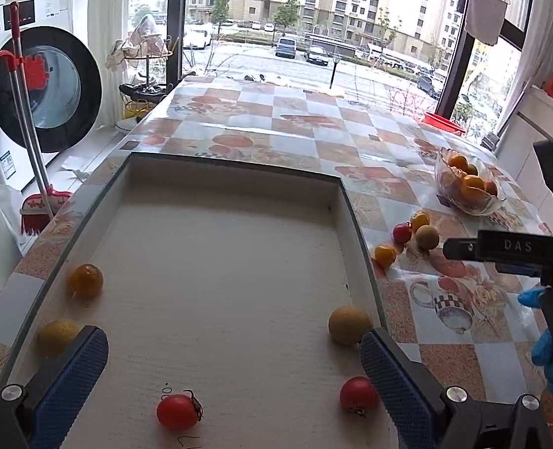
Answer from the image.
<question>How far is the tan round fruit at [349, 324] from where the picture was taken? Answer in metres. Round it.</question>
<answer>0.18m.</answer>
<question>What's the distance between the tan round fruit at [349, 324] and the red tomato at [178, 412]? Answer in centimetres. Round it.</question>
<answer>12cm.</answer>
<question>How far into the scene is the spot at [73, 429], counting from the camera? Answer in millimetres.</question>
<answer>109mm.</answer>
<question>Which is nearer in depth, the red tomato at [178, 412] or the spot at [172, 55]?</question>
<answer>The red tomato at [178, 412].</answer>
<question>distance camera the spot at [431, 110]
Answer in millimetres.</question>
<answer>1816mm.</answer>
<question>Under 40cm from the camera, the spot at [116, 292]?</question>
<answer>Yes.</answer>
